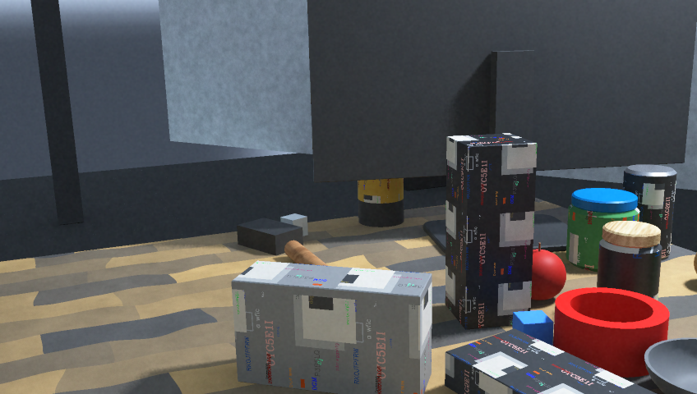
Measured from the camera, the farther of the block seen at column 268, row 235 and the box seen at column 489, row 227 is the block.
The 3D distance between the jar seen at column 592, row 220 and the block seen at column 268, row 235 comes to 18 inches.
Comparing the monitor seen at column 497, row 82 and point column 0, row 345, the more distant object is the monitor seen at column 497, row 82.
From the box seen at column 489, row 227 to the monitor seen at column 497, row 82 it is 13 inches.
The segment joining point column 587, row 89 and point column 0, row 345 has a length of 33 inches.
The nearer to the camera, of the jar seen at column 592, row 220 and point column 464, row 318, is point column 464, row 318.
